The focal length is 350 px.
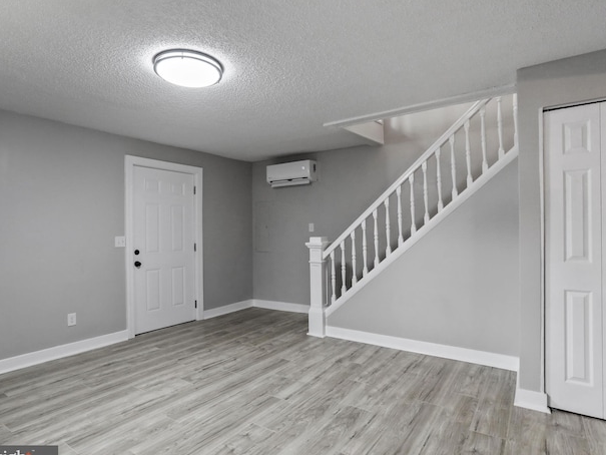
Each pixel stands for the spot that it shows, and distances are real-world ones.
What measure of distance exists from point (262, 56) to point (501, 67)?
5.47 ft

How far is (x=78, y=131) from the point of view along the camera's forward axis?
3603mm

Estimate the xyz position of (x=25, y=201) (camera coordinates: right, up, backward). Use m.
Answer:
(-2.59, 0.24, -3.22)

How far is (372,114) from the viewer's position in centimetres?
342

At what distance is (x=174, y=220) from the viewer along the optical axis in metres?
4.56

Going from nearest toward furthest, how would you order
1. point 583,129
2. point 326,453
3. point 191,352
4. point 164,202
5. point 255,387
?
point 326,453
point 583,129
point 255,387
point 191,352
point 164,202

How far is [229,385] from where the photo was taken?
274 centimetres

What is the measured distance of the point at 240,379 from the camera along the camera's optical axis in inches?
112

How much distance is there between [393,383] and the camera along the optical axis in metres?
2.77

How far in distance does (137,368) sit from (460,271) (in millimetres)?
3107

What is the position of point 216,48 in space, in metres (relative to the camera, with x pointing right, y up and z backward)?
(-0.53, 1.10, -2.15)

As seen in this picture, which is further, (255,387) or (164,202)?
(164,202)

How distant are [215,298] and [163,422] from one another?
9.52 ft

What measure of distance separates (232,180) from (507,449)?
4.58 metres

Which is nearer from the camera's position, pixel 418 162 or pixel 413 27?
pixel 413 27

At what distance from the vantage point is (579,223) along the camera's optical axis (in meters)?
2.29

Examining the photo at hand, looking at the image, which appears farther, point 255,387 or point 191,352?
point 191,352

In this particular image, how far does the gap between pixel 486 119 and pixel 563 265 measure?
2.10m

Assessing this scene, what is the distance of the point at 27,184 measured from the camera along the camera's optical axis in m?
3.23

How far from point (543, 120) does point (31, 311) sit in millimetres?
4541

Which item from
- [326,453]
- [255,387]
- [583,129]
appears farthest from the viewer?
[255,387]

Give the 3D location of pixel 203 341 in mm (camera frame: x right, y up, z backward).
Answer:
(-1114, -1278, -3871)

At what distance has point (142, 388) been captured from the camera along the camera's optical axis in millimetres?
2704
